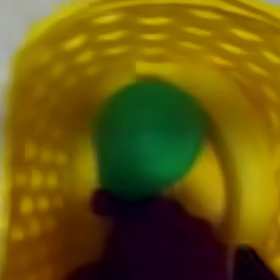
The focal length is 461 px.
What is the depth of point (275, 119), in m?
0.284
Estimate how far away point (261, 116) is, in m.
0.286
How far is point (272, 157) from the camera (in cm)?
28.6
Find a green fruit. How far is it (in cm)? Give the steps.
Location: (150, 137)
Endpoints: (119, 194), (174, 84)
Apparent span = sqrt((174 - 119)^2 + (194 - 84)^2) = 123 px
Physical span ≈ 7.0 cm
Depth = focal length * physical span / apparent span = 461 * 7.0 / 123 = 26.2 cm
